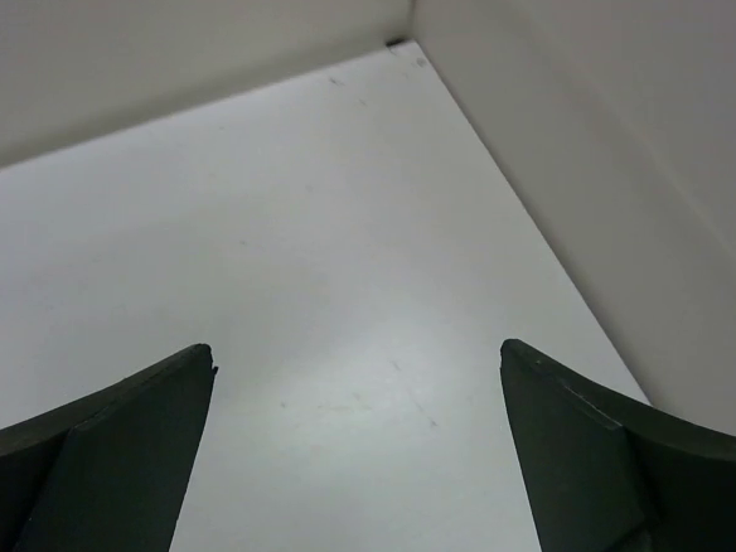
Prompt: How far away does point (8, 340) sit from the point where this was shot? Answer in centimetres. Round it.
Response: 42 centimetres

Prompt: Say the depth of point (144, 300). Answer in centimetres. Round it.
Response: 43 centimetres

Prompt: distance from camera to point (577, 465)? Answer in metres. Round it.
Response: 0.09 metres

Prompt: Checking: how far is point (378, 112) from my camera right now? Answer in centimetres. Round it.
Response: 53 centimetres

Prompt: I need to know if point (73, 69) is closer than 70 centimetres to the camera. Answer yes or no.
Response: yes

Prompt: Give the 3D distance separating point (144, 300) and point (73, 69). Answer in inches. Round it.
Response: 8 inches

